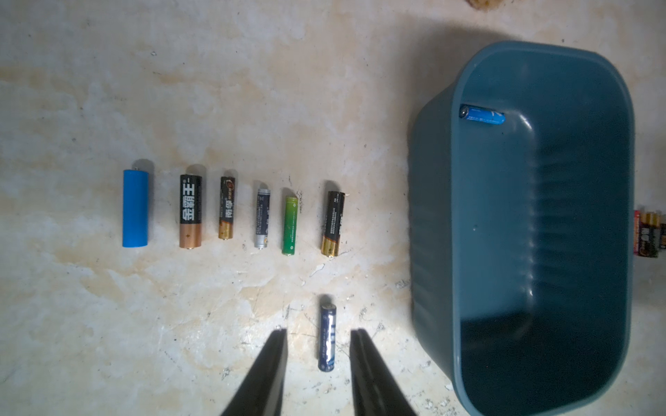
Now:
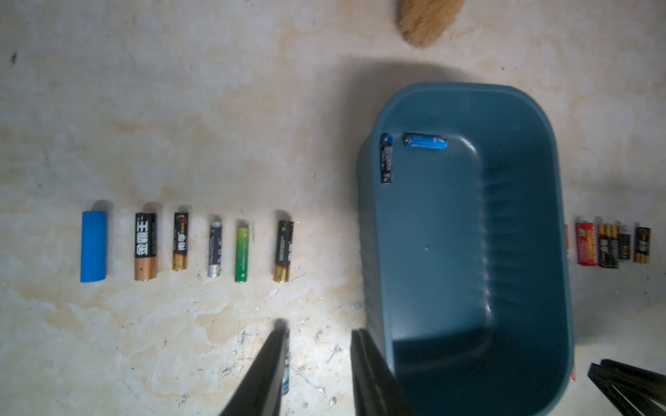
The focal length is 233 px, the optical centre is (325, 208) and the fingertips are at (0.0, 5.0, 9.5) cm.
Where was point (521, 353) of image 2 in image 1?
[567, 337]
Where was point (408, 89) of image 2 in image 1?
[492, 47]
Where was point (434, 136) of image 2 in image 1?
[491, 110]
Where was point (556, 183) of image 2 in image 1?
[630, 162]
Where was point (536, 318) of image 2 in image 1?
[588, 303]
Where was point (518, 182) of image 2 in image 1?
[579, 162]
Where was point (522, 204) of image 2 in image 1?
[583, 185]
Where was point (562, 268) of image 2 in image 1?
[628, 252]
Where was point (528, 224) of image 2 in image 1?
[588, 206]
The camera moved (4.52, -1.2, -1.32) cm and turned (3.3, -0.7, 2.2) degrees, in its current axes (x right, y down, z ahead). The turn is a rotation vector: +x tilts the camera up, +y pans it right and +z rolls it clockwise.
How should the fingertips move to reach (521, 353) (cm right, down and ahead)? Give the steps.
Same point in image 1: (567, 337)
Lens distortion: small
Without the rotation = (567, 337) rotated by (-3.3, 0.7, -2.2) degrees = (587, 347)
Shift in x = 587 − 521 = 66 px
Pixels from centre = 587 − 325 = 262 px
Depth = (focal length × move right − pixels from centre × move ahead) / shift = (233 × 4.52 − 262 × (-1.32)) / 66 = (1053.16 − (-345.84)) / 66 = 1399 / 66 = 21.2 cm
Right of the camera ≈ 18.0 cm
Down from the camera ≈ 12.4 cm
Offset = (right, down, depth) − fingertips = (18.0, 12.4, 21.2) − (0.0, 5.0, 9.5) = (18.0, 7.4, 11.7) cm
Would the fingertips close on that exact spot? no
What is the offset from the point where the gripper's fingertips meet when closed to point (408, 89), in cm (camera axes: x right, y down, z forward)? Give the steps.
Same point in image 1: (492, 47)
Lens distortion: small
Without the rotation = (492, 47) rotated by (-3.3, 0.7, -2.2) degrees = (484, 59)
Shift in x = 484 − 408 = 76 px
Pixels from centre = 484 − 325 = 159 px
Depth = (focal length × move right − pixels from centre × move ahead) / shift = (233 × 4.52 − 159 × (-1.32)) / 76 = (1053.16 − (-209.88)) / 76 = 1263.04 / 76 = 16.6 cm
Right of the camera ≈ 6.0 cm
Down from the camera ≈ -8.0 cm
Offset = (right, down, depth) − fingertips = (6.0, -8.0, 16.6) − (0.0, 5.0, 9.5) = (6.0, -13.0, 7.1) cm
Would the fingertips close on that exact spot? no
